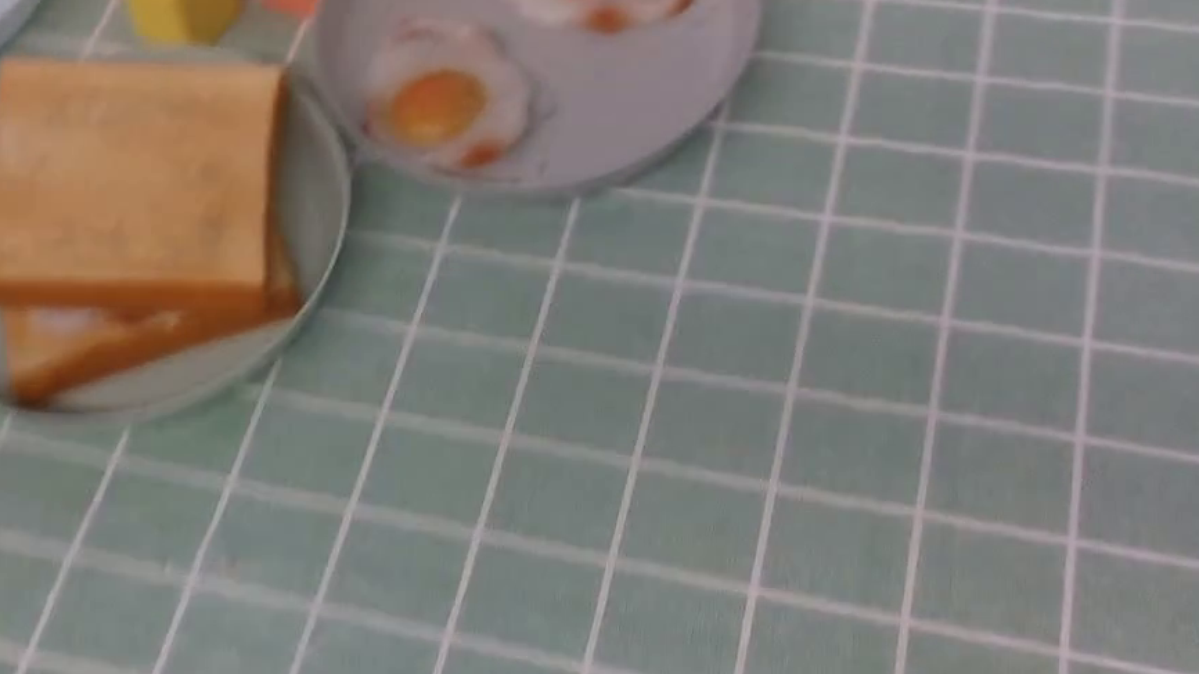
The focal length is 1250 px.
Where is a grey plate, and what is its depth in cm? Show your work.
Pixel: (632, 86)
Edges: (323, 92), (728, 92)
Span in pixels = 728 - 323 = 405 px
Actual span: about 16.8 cm
Depth = focal length * actual span / span in pixels = 1250 * 16.8 / 405 = 51.9 cm
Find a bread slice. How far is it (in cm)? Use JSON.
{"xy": [121, 208], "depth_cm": 47.9}
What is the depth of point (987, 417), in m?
0.436
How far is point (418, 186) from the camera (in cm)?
52.0
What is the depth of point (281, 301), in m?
0.484
